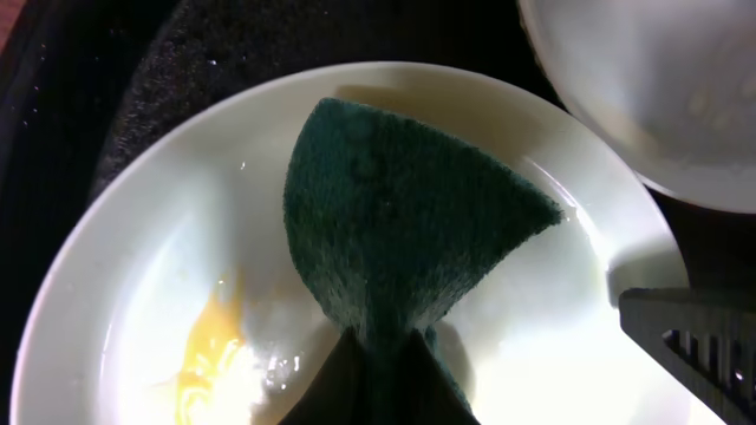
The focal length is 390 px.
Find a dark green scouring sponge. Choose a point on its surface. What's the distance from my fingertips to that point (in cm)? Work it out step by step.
Where the fingertips would meet: pixel (377, 348), depth ≈ 9.5 cm
Dark green scouring sponge: pixel (410, 211), depth ≈ 8.4 cm
Ahead = object depth − fingertip depth = 8.4 − 9.5 = -1.1 cm
Right of the fingertips ≈ 0.7 cm
Down from the fingertips ≈ -3.4 cm
Distance = √(ahead² + right² + down²) = √((-1.1)² + 0.7² + (-3.4)²) = 3.6 cm
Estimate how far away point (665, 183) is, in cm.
12.5
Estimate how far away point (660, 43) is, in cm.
12.2
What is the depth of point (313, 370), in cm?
11.9
